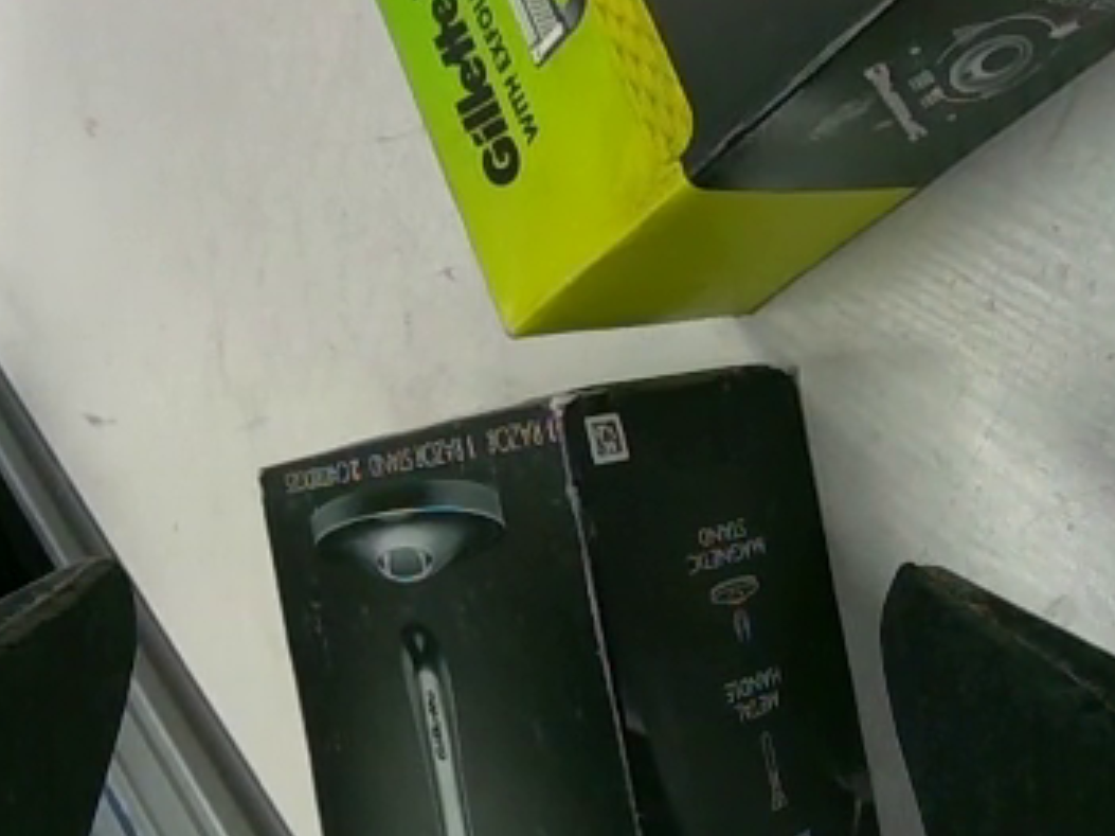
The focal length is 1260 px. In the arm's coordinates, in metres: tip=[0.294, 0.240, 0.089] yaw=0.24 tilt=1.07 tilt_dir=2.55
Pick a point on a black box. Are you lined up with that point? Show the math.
Black box: at (582, 726)
Where the gripper would land, going straight down: (899, 475)
Error right in the image ≈ -0.015 m
Error up in the image ≈ -0.033 m
Image right, in the arm's axes = (cos(yaw), sin(yaw)) = (cos(0.24), sin(0.24)) = (0.971, 0.238)
Image up, in the arm's axes = (-sin(yaw), cos(yaw)) = (-0.238, 0.971)
Move = error right * image right + error up * image up = -0.015 * (0.971, 0.238) + (-0.033) * (-0.238, 0.971) = (-0.007, -0.036) m
Target = tip + move = (0.294, 0.240) + (-0.007, -0.036) = (0.287, 0.204) m
Distance to move = sqrt((-0.007)^2 + (-0.036)^2) = 0.037 m
Lined up (within 0.02 m)? 0.037 >= 0.02, so no
